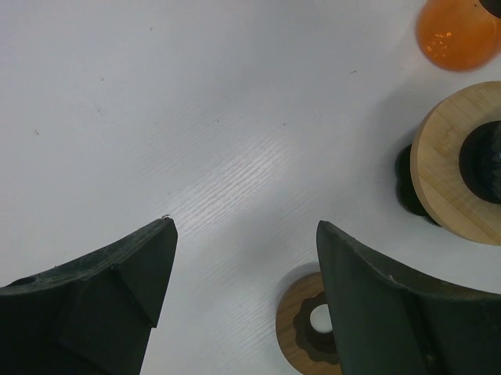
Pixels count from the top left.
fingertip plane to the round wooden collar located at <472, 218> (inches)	1.6
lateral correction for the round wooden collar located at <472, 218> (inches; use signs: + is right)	6.3
